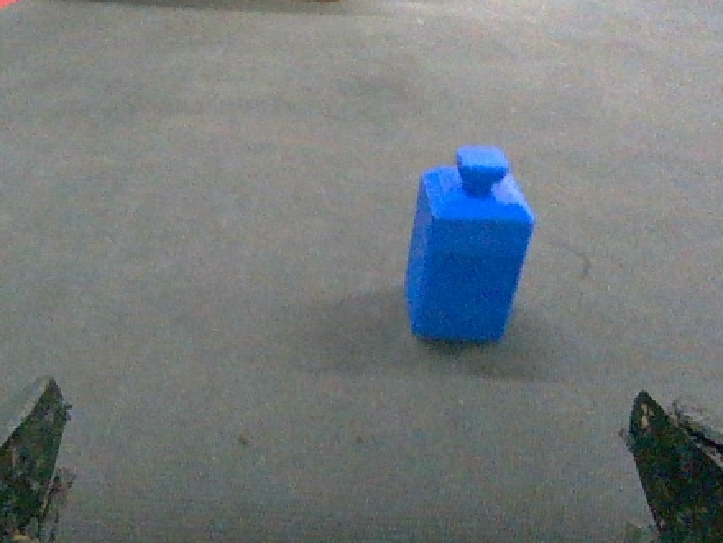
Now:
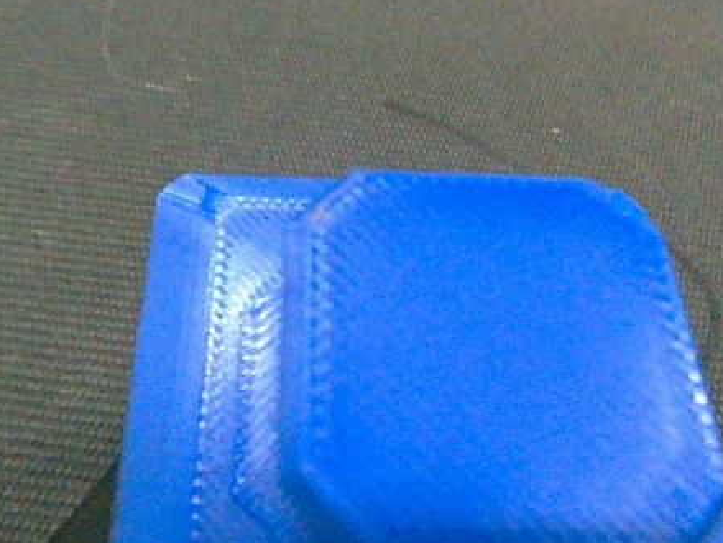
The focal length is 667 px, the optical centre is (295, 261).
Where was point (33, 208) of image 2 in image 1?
[337, 237]
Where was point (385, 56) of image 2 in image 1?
hidden
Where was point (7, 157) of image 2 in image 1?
[320, 224]
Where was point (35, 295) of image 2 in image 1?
[350, 257]
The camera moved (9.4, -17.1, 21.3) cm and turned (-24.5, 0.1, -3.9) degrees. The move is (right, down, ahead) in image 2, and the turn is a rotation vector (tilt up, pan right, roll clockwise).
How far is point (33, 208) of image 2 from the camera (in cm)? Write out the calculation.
In image 1: (337, 237)
Lens distortion: small
Without the rotation = (337, 237) rotated by (24.5, -0.1, 3.9) degrees = (353, -69)
Shift in x = 353 - 33 = 320 px
Pixels from centre = 353 - 295 = 58 px
Depth = (focal length × move right - pixels from centre × move ahead) / shift = (667 × 9.4 - 58 × 21.3) / 320 = (6269.8 - 1235.4) / 320 = 5034.4 / 320 = 15.7 cm
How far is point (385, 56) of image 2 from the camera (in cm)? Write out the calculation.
In image 1: hidden, so can't triangulate
Depth ≈ 19.7 cm
